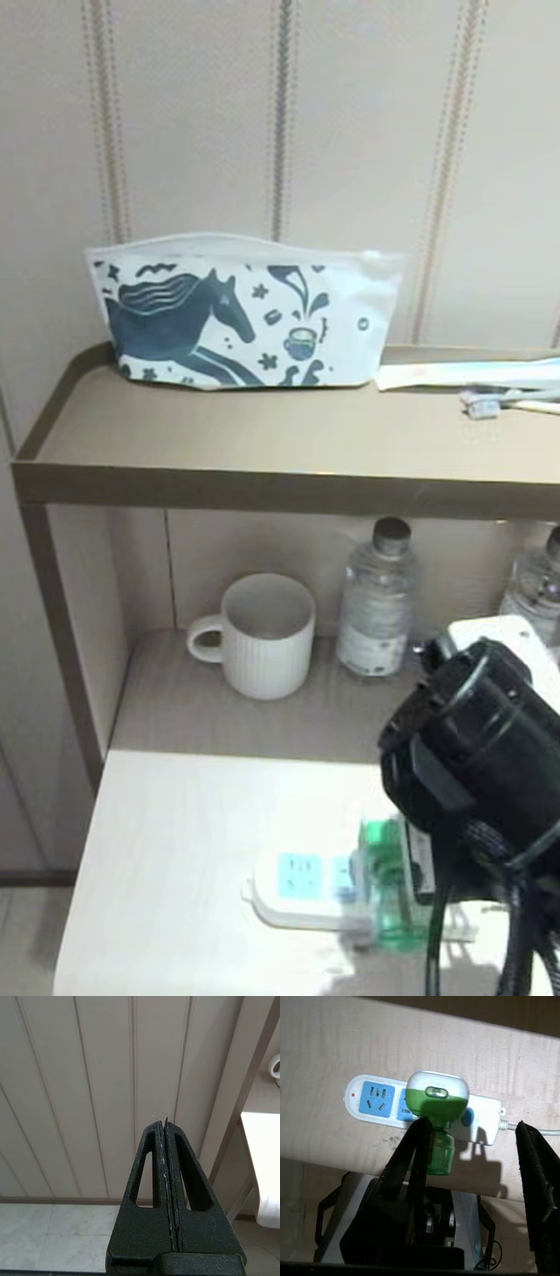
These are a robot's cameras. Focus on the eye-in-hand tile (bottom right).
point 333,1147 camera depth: 312 millimetres
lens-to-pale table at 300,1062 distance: 313 millimetres
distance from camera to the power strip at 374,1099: 296 millimetres
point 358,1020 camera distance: 303 millimetres
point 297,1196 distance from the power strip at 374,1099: 961 millimetres
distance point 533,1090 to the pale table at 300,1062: 274 millimetres
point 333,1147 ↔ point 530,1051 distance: 258 millimetres
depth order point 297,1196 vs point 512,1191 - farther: point 297,1196
